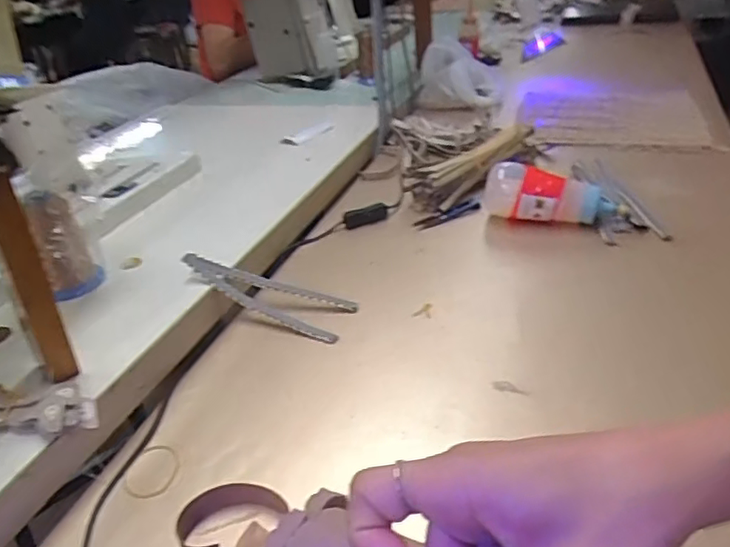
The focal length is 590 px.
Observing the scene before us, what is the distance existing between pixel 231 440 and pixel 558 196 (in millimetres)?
457

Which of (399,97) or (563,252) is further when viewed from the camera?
(399,97)

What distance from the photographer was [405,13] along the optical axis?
1.64m

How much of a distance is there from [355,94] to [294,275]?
62.5 centimetres

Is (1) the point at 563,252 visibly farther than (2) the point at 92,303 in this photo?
Yes

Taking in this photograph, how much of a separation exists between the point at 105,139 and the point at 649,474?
1263 mm

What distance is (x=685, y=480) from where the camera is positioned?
0.669 ft

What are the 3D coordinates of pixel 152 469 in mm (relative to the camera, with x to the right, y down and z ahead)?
(-164, 151, 449)

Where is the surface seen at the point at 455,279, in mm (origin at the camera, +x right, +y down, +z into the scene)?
(96, 6, 636)

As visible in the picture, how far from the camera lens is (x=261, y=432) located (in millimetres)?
476

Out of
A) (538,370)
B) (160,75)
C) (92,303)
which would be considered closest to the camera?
(538,370)

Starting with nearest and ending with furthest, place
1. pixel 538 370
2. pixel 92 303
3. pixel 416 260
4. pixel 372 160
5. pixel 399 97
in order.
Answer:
1. pixel 538 370
2. pixel 92 303
3. pixel 416 260
4. pixel 372 160
5. pixel 399 97

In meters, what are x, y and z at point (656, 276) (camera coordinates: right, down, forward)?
(0.297, 0.003, 0.625)

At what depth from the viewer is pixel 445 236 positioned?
723 millimetres

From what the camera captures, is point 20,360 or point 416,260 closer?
point 20,360

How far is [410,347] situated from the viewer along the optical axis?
0.55 m

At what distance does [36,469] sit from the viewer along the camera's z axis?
419 mm

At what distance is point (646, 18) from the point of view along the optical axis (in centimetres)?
160.4

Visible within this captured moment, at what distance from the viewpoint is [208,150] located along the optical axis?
1.32m

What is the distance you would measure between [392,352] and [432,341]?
0.04m

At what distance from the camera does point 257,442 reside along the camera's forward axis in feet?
1.54

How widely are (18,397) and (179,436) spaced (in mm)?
132

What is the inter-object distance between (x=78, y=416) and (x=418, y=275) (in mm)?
358
